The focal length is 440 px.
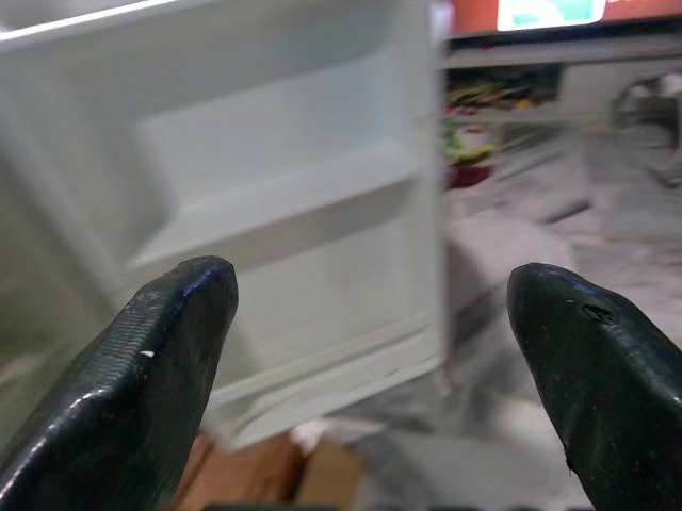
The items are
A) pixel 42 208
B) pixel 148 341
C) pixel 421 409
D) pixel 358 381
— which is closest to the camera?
pixel 148 341

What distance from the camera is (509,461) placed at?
32.15 inches

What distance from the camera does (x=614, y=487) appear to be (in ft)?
0.22

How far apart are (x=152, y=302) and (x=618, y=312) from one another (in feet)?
0.25

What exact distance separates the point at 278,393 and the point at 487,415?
47.0 cm

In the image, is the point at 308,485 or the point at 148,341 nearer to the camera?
the point at 148,341

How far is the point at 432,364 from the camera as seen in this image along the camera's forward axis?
0.66m

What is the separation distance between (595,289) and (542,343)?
15 mm

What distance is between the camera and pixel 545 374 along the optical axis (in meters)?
0.08

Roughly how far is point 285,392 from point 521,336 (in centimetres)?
58.2

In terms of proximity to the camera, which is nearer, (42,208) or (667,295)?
(42,208)

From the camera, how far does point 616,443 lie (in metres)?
0.06

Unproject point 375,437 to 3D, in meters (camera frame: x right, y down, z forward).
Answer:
(0.065, 0.367, 0.876)

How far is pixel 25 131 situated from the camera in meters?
0.39

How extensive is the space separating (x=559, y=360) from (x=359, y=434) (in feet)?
2.88

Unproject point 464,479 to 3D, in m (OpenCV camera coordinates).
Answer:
(0.225, 0.419, 0.807)

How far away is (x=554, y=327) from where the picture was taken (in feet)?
0.27

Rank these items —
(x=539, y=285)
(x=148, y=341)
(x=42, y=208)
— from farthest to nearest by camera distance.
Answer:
(x=42, y=208) > (x=539, y=285) > (x=148, y=341)

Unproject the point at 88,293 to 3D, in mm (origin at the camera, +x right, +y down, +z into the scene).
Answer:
(-268, 39, 454)

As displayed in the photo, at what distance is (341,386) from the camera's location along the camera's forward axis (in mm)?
643

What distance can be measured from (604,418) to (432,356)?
61.0cm

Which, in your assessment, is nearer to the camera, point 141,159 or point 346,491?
point 141,159

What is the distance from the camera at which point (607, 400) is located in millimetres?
66
